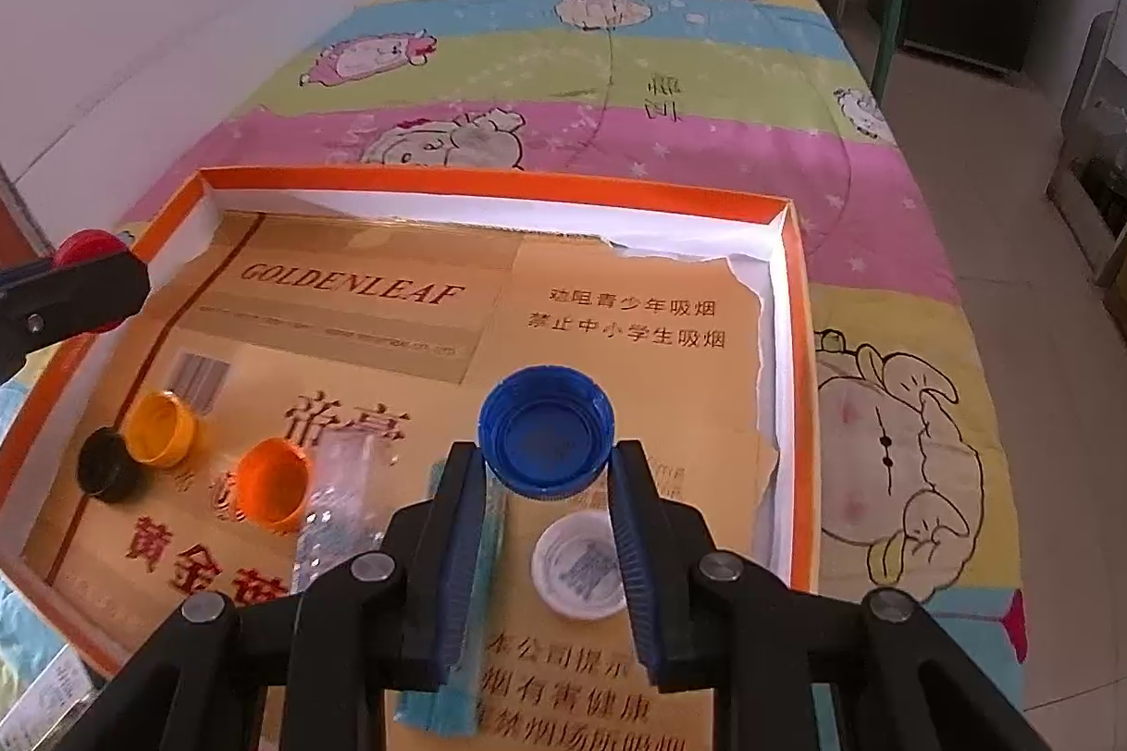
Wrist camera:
<question>Was the camera aimed too far left to have the orange cap at (271, 483) centred?</question>
<answer>No</answer>
<question>Trimming a strip off just one side edge, which side, right or left, would you crop to cut out the black cap at (108, 464) but keep the white cap at (582, 564)?</question>
<answer>Left</answer>
<question>Dragging a cursor across the photo from the right edge to the left edge, which would it pass first, the black cap at (108, 464) or the white cap at (582, 564)?</question>
<answer>The white cap</answer>
